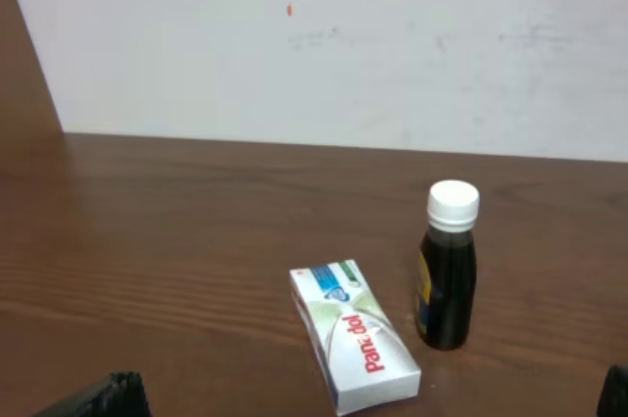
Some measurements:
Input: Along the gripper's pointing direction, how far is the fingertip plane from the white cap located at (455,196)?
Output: 18.5 centimeters
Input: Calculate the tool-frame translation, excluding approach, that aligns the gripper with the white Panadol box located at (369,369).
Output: Right: 0.4 centimeters; down: 12.3 centimeters
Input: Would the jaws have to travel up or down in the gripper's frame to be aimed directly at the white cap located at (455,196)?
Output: Down
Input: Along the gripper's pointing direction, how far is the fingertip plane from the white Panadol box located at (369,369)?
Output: 13.8 centimeters
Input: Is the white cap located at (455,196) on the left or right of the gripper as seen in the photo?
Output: Right
